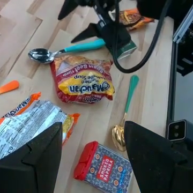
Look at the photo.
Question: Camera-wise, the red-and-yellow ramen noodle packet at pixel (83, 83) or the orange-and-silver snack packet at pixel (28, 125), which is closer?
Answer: orange-and-silver snack packet

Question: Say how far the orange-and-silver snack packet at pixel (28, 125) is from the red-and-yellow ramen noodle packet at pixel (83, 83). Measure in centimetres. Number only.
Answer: 12.6

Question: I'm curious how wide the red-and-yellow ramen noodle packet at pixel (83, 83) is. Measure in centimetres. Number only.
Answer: 11.7

